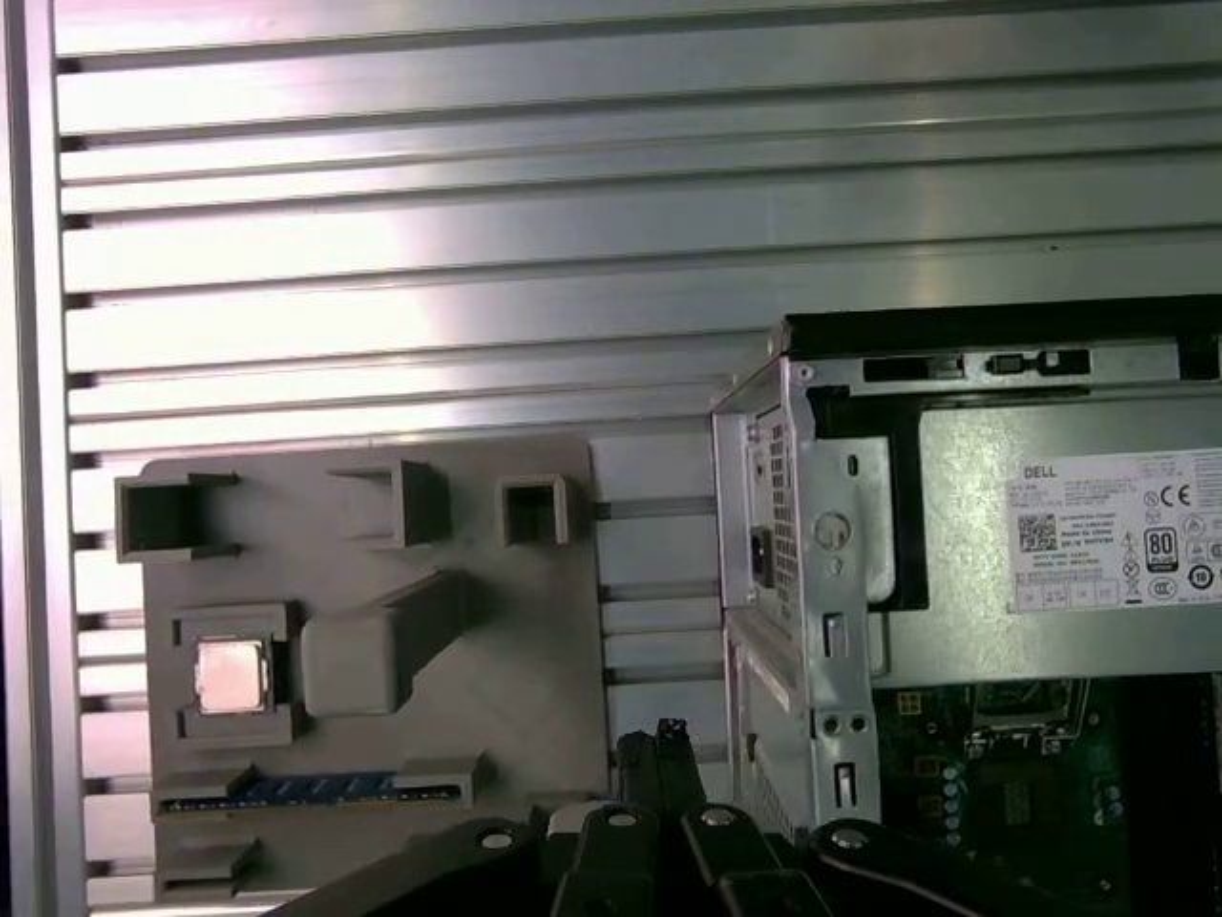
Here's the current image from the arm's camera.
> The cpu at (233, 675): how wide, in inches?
1.3 inches.
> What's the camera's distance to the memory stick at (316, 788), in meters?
0.344 meters.
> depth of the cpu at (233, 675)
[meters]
0.347 meters.
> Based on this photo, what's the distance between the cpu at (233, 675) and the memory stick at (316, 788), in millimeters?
64 millimeters.
